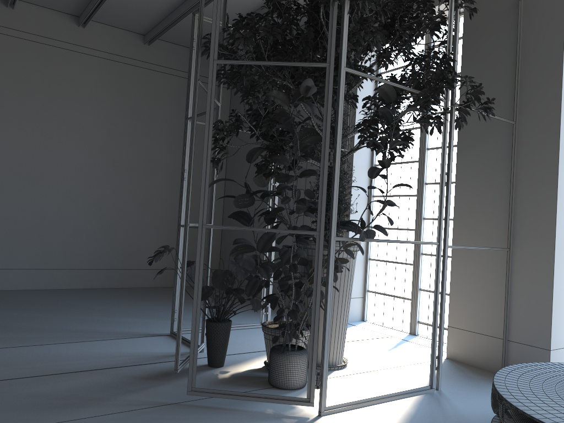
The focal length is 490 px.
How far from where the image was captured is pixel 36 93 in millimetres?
7438

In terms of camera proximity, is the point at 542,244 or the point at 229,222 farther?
the point at 229,222

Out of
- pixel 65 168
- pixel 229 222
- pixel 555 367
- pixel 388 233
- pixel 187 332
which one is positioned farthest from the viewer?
pixel 229 222

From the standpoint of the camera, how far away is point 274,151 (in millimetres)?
4000

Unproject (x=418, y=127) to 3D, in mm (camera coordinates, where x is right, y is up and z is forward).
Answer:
(1676, 1033, 6006)

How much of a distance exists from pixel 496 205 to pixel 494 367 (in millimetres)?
1464

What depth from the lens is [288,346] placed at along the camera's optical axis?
3.65m

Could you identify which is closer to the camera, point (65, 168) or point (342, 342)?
point (342, 342)

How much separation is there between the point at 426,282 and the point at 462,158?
1660 mm

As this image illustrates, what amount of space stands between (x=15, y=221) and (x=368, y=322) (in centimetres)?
535

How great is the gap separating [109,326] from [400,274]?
3.47m

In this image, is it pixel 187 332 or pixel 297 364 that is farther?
pixel 187 332

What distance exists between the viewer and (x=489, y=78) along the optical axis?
464 cm

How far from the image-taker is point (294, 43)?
4213 mm

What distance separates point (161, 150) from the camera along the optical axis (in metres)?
8.57

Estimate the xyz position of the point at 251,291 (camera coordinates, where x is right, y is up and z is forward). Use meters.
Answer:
(-0.20, -0.54, 3.30)

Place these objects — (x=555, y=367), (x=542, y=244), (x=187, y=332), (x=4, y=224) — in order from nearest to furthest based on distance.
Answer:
(x=555, y=367)
(x=542, y=244)
(x=187, y=332)
(x=4, y=224)

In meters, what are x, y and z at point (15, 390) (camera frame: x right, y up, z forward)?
(-1.76, -1.18, 3.22)

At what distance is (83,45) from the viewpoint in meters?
7.82

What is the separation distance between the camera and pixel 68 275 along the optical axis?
772cm

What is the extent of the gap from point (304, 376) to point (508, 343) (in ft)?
6.39

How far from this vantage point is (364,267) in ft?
21.5

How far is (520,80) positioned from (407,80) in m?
0.99
